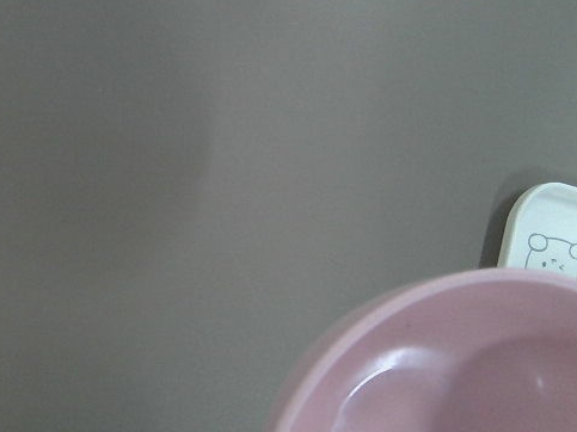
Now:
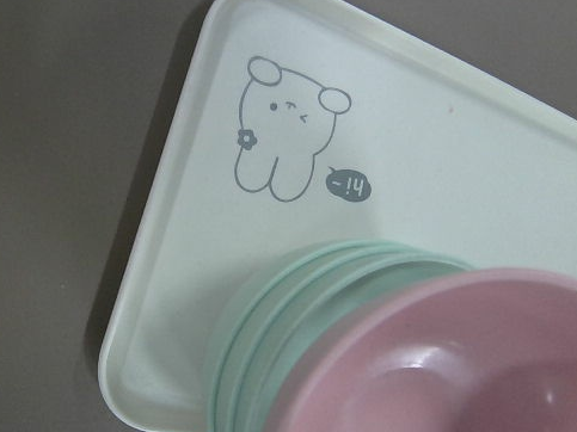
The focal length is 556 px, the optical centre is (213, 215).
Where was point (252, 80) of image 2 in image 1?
[531, 250]
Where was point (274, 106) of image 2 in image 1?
[544, 264]
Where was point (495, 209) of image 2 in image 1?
out of view
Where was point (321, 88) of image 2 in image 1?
[571, 245]
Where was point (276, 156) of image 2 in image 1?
hidden
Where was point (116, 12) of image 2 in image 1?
[455, 224]
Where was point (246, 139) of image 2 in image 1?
hidden
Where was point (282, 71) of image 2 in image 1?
[548, 239]
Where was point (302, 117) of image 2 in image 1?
[561, 267]
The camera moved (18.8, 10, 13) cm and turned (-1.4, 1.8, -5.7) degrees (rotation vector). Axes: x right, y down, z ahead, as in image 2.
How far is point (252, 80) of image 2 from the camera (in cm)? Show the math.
Same point in image 1: (531, 250)
Lens distortion: small
Without the rotation = (531, 250) rotated by (1.4, -1.8, 5.7) degrees = (503, 266)
Parallax in x = 503 - 252 = 251 px
Pixels from centre = 503 - 213 = 290 px
Depth = (focal length · move right - pixels from centre · move ahead) / parallax = (556 · 18.8 - 290 · 13) / 251 = (10452.8 - 3770) / 251 = 6682.8 / 251 = 26.6 cm
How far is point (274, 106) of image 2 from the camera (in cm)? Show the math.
Same point in image 1: (544, 264)
Lens distortion: small
Without the rotation = (544, 264) rotated by (1.4, -1.8, 5.7) degrees = (514, 281)
Parallax in x = 514 - 274 = 240 px
Pixels from centre = 514 - 213 = 301 px
Depth = (focal length · move right - pixels from centre · move ahead) / parallax = (556 · 18.8 - 301 · 13) / 240 = (10452.8 - 3913) / 240 = 6539.8 / 240 = 27.2 cm
